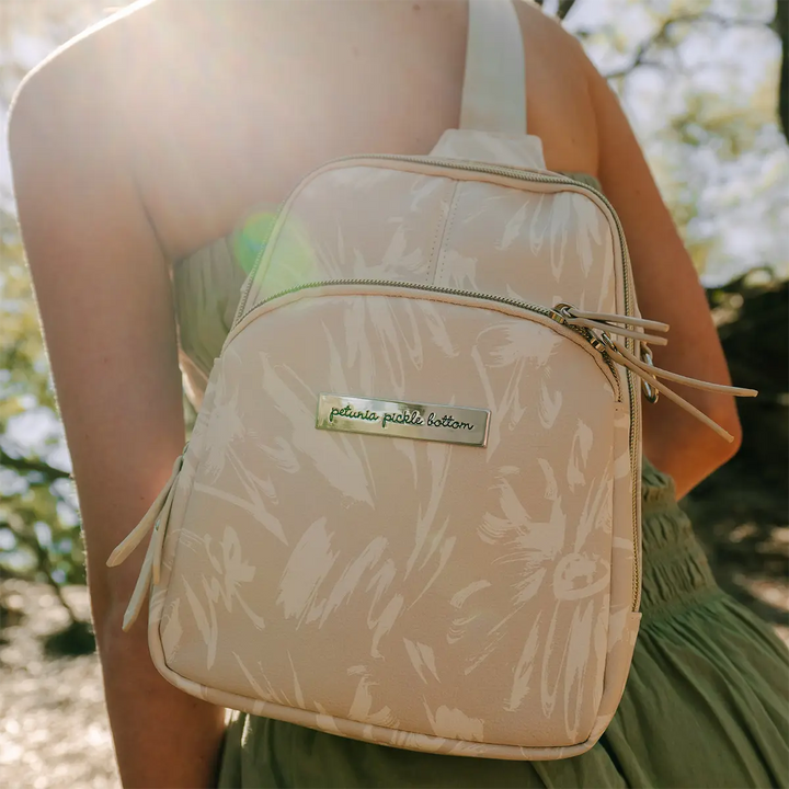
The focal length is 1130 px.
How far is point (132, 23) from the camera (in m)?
0.528
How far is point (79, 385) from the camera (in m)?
0.510
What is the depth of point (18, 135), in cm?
50.9
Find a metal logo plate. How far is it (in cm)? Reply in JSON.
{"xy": [403, 420], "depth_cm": 46.3}
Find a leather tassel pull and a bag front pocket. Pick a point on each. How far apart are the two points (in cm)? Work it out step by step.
Leather tassel pull: pixel (152, 550), depth: about 47.4 cm
Bag front pocket: pixel (402, 519), depth: about 46.0 cm
Gap across the image: about 10.6 cm
Depth gap = 47.4 - 46.0 = 1.4 cm
Distance = sqrt(gap across the image^2 + depth gap^2) = sqrt(10.6^2 + 1.4^2) = 10.7 cm
